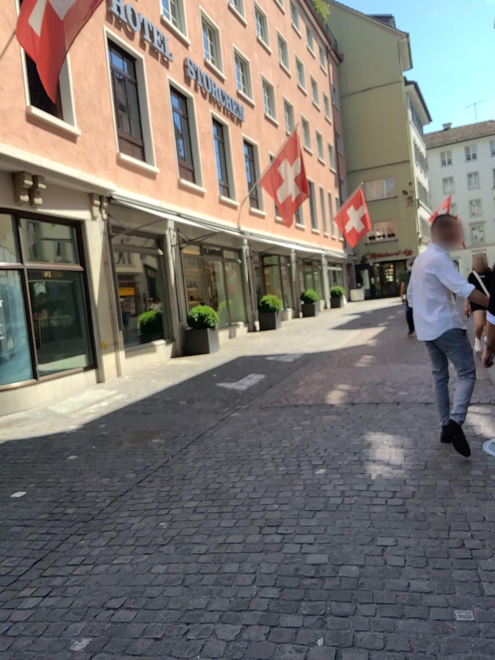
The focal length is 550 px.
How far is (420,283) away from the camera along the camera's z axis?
4.11 metres

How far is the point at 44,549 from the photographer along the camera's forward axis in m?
3.17

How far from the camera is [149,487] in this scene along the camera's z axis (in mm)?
4023

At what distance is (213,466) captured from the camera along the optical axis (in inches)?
170

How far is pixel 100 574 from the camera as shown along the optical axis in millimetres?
2770

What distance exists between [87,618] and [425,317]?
9.68 feet

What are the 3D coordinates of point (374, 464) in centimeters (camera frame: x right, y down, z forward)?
(90, 98, 397)

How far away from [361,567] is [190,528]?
42.3 inches

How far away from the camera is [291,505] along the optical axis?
3363 mm

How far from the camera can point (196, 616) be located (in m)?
2.29

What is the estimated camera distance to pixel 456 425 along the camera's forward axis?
4105mm

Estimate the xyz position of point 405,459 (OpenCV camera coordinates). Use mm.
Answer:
(1133, 948, 4016)

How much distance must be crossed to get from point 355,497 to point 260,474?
0.85 metres

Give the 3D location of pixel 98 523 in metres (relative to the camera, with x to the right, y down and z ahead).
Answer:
(-0.94, 1.22, 3.46)

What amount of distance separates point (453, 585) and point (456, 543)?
0.37m

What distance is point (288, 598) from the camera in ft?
7.68
